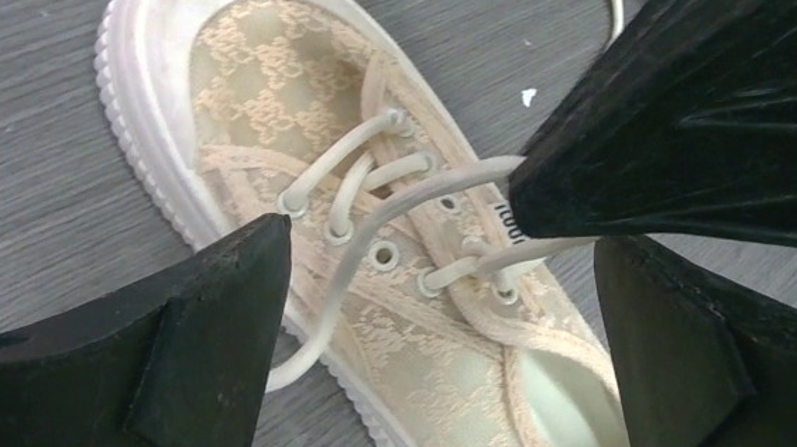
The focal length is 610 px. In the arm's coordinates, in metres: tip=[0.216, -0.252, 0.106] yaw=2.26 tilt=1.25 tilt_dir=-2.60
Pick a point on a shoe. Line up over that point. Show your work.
Shoe: at (278, 116)
Where the gripper would land: (440, 231)
Offset right in the picture ≈ -0.036 m
Offset up in the picture ≈ 0.045 m
Picture right, in the arm's axes = (cos(yaw), sin(yaw)) = (cos(2.26), sin(2.26)) = (-0.636, 0.772)
Picture up, in the arm's axes = (-sin(yaw), cos(yaw)) = (-0.772, -0.636)
Move = offset right * picture right + offset up * picture up = -0.036 * (-0.636, 0.772) + 0.045 * (-0.772, -0.636) = (-0.012, -0.056) m
Goal = tip + move = (0.216, -0.252) + (-0.012, -0.056) = (0.204, -0.308) m
Distance to move = sqrt((-0.012)^2 + (-0.056)^2) = 0.057 m
Lined up already (within 0.02 m)? 0.057 >= 0.02, so no
